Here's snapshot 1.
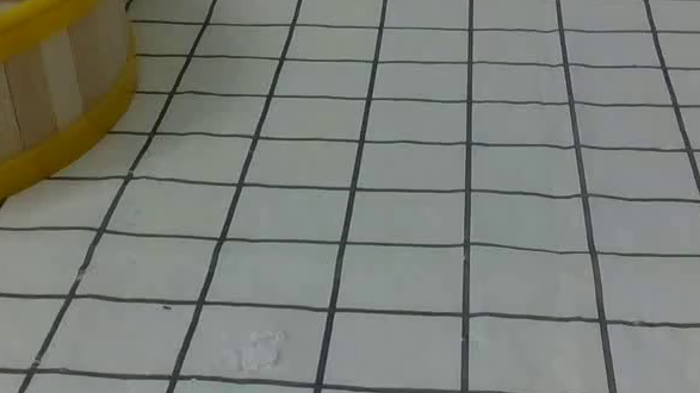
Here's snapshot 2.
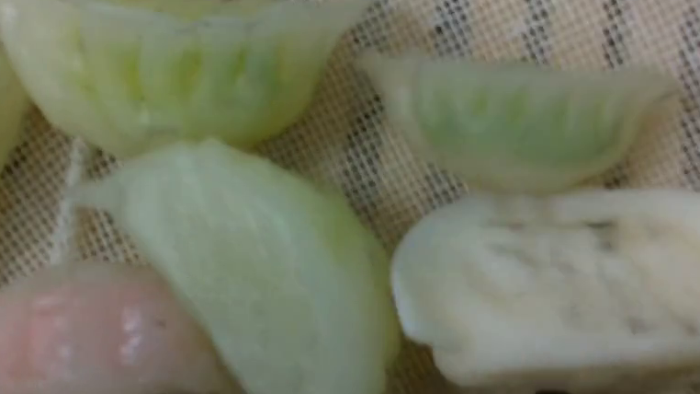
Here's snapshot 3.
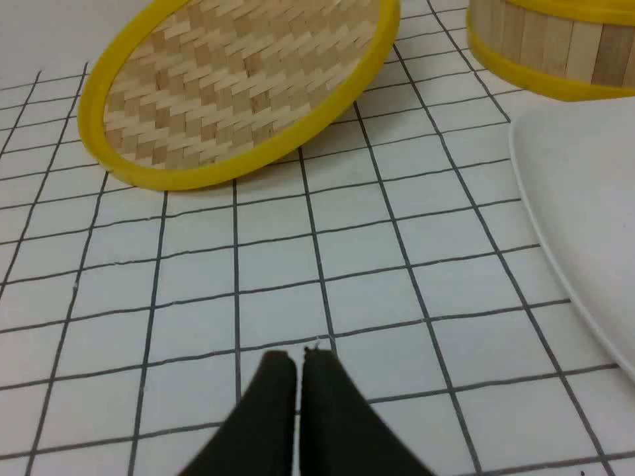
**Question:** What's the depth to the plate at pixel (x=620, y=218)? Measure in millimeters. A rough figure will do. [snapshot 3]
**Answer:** About 322 millimeters

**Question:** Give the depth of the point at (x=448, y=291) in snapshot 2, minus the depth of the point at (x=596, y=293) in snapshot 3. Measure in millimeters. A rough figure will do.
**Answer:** -179 millimeters

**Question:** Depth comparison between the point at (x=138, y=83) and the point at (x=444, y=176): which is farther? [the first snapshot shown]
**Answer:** The point at (x=138, y=83)

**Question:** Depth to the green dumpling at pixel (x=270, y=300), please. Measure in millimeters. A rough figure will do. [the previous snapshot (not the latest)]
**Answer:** About 103 millimeters

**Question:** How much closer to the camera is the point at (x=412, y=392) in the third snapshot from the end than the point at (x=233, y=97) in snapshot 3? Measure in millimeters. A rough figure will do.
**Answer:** 113 millimeters

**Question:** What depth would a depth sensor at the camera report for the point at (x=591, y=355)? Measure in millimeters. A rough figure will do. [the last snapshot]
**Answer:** About 272 millimeters

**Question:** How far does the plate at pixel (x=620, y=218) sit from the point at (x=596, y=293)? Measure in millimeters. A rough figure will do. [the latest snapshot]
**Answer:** About 56 millimeters

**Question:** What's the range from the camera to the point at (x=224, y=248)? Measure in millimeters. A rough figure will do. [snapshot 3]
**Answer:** About 353 millimeters

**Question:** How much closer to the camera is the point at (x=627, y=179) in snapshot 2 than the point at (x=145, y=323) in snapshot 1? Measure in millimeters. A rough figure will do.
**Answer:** 242 millimeters

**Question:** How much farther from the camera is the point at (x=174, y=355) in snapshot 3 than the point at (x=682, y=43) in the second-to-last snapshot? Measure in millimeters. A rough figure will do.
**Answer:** 159 millimeters

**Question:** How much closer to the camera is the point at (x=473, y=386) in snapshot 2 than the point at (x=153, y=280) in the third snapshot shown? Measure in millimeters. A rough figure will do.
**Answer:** 229 millimeters

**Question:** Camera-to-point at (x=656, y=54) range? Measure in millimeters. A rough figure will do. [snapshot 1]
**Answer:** About 546 millimeters

